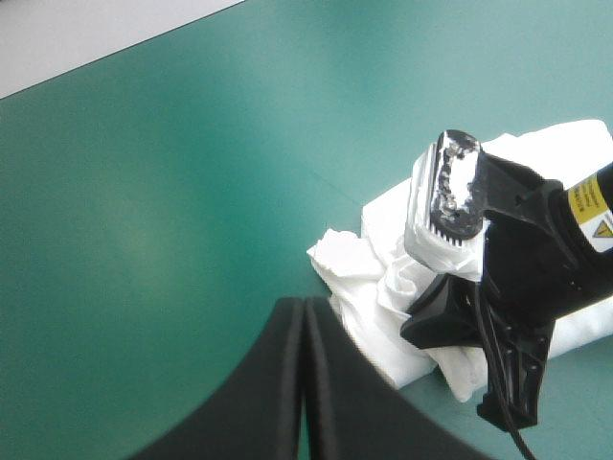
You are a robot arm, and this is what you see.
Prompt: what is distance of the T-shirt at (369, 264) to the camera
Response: Approximately 40.4 centimetres.

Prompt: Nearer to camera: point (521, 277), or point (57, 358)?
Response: Point (521, 277).

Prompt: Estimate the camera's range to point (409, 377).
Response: Approximately 35.2 centimetres.

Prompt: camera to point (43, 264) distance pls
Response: Approximately 48.1 centimetres.

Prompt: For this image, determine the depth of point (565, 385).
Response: Approximately 35.7 centimetres.

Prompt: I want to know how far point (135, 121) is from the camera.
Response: Approximately 52.9 centimetres.

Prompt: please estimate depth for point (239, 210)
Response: Approximately 46.3 centimetres.

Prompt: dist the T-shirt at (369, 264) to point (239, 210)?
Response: Approximately 14.0 centimetres.

